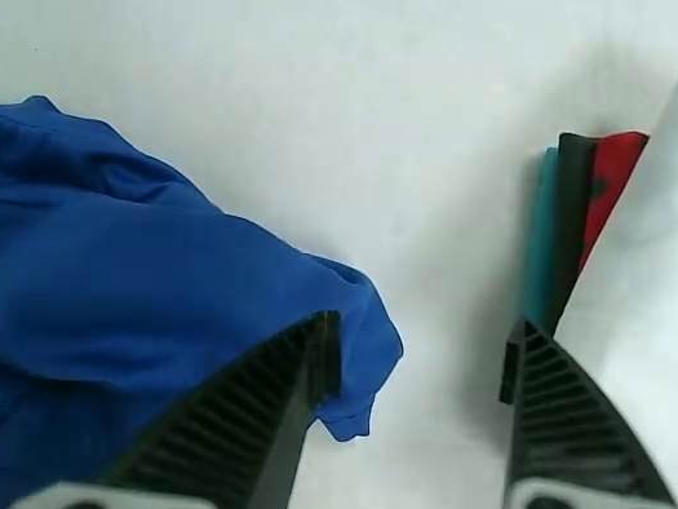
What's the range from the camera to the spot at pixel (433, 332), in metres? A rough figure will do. 0.25 m
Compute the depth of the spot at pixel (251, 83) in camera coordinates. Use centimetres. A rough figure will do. 25 cm
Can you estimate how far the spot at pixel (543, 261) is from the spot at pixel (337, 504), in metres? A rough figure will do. 0.13 m
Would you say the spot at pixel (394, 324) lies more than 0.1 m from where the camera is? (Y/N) Y
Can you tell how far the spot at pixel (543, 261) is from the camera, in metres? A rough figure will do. 0.23 m
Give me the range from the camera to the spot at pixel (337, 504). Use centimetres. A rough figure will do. 25 cm
